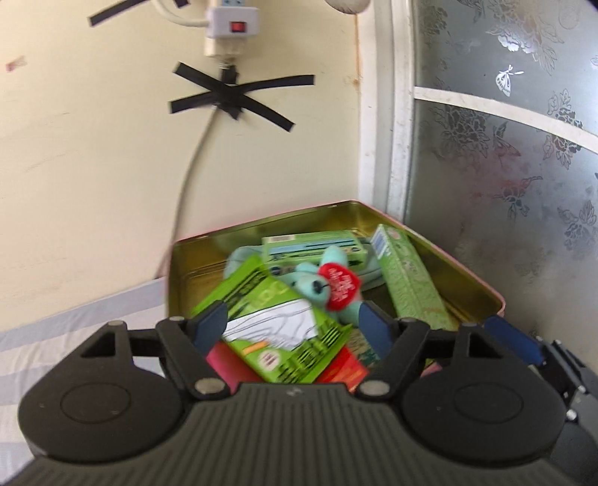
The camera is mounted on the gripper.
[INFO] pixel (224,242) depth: 39.5 centimetres
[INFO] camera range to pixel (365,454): 4.0 centimetres
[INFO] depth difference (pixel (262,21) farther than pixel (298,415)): 26.9 centimetres
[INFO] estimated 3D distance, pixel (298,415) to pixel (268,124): 41.8 centimetres
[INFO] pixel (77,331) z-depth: 29.9 centimetres
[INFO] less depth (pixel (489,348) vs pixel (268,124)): pixel (489,348)
